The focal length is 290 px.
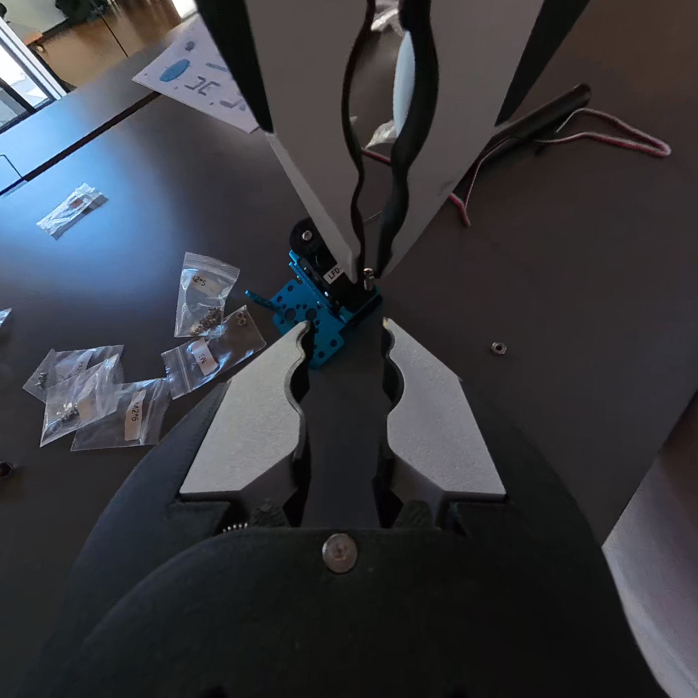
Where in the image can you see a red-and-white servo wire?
(624, 141)

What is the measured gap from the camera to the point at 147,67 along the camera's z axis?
422 mm

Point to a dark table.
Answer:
(529,302)

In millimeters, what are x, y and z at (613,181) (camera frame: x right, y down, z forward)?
(173, -110, 192)

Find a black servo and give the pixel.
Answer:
(349, 294)

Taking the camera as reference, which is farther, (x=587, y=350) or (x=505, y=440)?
(x=587, y=350)

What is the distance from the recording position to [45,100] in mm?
2212

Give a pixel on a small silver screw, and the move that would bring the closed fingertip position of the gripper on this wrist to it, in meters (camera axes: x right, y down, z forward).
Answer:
[368,277], offset (0.009, -0.017, -0.023)

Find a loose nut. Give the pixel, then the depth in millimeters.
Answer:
(498, 347), 160 millimeters

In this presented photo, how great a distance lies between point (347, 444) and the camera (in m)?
0.15

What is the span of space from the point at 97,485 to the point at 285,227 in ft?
0.68

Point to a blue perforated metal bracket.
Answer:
[321, 332]

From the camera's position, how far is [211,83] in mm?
357

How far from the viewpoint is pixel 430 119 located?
0.08 m

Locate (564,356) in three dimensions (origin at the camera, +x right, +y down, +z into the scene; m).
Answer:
(0.112, 0.004, 0.152)

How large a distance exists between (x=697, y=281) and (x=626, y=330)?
0.05m

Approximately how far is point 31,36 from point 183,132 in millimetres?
3435

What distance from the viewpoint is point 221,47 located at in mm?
63

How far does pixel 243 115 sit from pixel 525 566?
0.41m

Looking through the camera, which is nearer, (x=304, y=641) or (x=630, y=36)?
(x=304, y=641)

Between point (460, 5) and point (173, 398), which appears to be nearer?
point (460, 5)

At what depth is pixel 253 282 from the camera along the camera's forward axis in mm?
212

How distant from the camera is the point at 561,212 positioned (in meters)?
0.19
